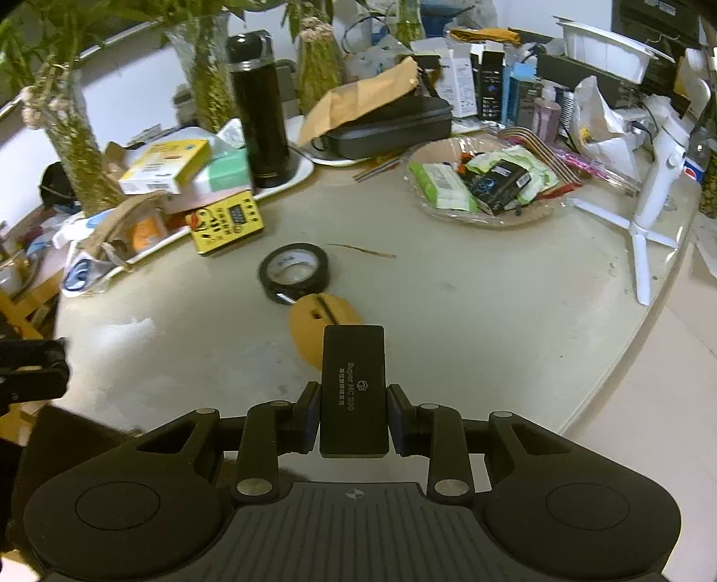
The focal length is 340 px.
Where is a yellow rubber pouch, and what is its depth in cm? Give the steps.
Position in the image: (309, 329)
Endpoints: (297, 349), (341, 298)
Size in pixels = √((341 − 297)² + (349 − 298)²) = 67 px
Actual size ≈ 5.3 cm
Depth = focal length × actual size ÷ size in pixels = 340 × 5.3 ÷ 67 = 26.9 cm
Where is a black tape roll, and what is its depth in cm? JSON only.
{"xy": [294, 271], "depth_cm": 33.6}
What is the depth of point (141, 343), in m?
0.305
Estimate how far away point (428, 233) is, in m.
0.374
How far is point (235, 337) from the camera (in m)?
0.302
